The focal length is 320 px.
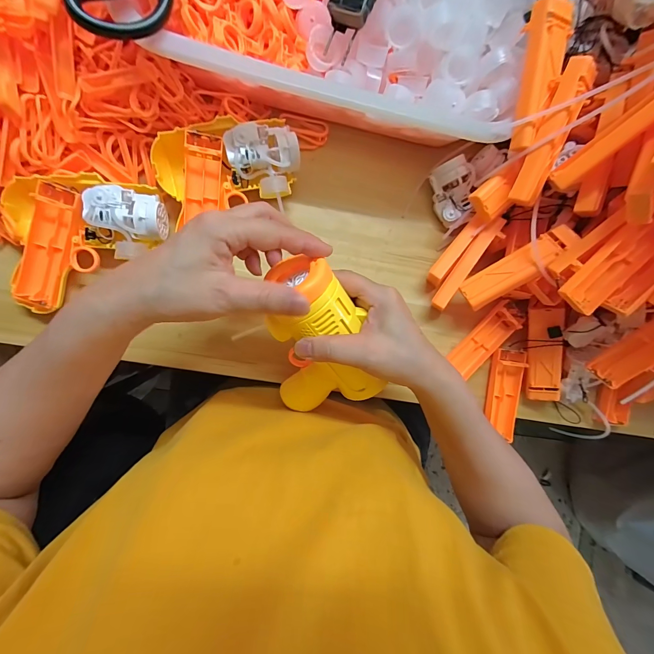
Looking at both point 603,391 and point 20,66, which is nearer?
point 20,66

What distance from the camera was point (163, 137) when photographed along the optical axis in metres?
0.301

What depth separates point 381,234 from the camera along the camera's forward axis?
1.207 ft

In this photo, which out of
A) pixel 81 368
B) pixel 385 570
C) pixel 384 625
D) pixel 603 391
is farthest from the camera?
pixel 603 391

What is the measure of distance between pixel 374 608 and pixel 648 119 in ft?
1.211

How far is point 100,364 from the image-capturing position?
0.230 metres

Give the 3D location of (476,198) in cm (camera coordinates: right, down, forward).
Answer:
(14.6, -12.5, 32.1)

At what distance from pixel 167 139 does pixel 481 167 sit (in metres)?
0.320

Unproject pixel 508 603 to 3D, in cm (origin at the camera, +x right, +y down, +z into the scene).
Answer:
(11.2, 17.2, 19.7)

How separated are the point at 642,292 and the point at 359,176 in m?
0.286

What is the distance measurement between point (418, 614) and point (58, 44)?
475mm

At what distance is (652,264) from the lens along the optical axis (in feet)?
0.918

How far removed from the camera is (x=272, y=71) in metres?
0.289

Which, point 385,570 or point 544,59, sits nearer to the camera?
point 385,570

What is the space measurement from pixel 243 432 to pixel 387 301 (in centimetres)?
15.8

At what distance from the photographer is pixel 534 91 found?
28.3 cm

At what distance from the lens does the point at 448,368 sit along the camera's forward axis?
0.263m

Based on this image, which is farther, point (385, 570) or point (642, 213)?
point (642, 213)

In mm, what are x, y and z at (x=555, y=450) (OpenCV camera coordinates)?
(844, 459, 1194)

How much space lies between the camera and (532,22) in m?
0.278

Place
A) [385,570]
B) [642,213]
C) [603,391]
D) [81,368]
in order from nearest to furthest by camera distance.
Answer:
[385,570]
[81,368]
[642,213]
[603,391]

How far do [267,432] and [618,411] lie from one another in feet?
1.412

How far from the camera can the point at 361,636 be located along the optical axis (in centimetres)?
15.8
